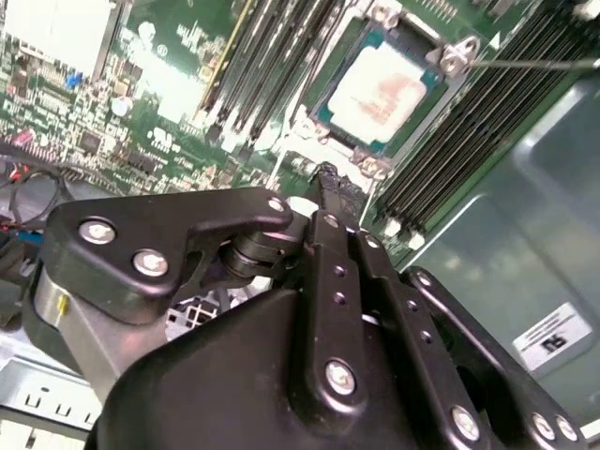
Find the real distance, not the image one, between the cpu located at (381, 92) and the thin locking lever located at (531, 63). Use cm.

8.1 centimeters

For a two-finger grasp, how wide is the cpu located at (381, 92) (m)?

0.043 meters

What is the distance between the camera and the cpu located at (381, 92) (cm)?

20.0 centimeters

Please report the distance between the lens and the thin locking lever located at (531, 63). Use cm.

19.6 centimeters

